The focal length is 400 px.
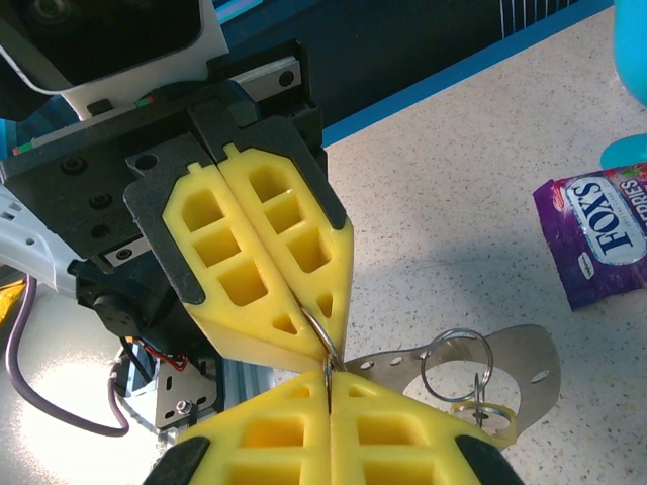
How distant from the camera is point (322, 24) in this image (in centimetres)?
55.8

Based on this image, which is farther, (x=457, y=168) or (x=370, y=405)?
(x=457, y=168)

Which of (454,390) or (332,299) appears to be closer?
(332,299)

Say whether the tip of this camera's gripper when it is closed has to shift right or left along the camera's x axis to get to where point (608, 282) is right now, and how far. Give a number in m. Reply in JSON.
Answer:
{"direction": "right", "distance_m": 0.210}

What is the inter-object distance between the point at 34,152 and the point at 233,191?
56 mm

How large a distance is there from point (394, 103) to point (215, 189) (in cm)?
57.2

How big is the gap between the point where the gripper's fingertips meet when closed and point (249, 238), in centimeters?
4.5

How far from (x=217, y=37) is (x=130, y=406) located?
0.40 meters

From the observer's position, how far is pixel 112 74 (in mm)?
106

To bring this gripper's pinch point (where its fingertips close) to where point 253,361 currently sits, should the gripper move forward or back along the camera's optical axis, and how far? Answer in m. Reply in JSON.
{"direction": "forward", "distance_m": 0.018}

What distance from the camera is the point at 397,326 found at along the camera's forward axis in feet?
1.17

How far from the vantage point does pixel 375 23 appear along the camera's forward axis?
575mm

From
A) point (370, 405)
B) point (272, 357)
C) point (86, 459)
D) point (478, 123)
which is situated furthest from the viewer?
point (478, 123)

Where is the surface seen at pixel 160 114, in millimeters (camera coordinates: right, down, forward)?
(-50, -40, 118)

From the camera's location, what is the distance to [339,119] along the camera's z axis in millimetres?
658

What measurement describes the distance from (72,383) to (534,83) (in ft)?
2.27

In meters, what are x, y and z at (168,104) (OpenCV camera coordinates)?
(-0.049, -0.044, 0.122)

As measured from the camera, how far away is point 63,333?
54.4 cm

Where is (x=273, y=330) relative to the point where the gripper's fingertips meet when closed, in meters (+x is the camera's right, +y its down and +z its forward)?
(-0.014, -0.013, 0.008)

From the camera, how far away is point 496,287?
344mm

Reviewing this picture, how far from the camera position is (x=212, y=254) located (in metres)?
0.11

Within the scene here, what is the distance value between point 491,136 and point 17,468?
0.65m

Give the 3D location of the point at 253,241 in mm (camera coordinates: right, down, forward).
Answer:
(-19, -1, 106)

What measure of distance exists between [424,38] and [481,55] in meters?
0.10

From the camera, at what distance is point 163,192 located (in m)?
0.11

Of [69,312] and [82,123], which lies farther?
[69,312]

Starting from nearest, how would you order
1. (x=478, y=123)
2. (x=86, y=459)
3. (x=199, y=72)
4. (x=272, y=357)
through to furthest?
1. (x=272, y=357)
2. (x=199, y=72)
3. (x=86, y=459)
4. (x=478, y=123)
